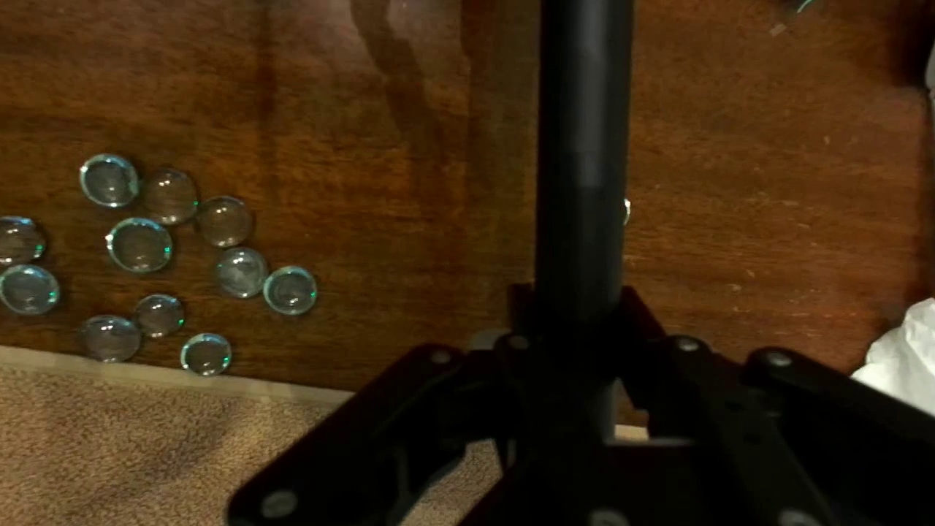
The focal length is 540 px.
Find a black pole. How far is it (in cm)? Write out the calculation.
Pixel: (586, 41)
Edges: (536, 212), (623, 214)
Size in pixels = sqrt((623 - 536)^2 + (214 - 212)^2) = 87 px
True size: about 2.3 cm
Depth = focal length * true size / size in pixels = 540 * 2.3 / 87 = 14.3 cm
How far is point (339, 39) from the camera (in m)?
0.196
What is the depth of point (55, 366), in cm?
20.5
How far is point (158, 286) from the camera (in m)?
0.208
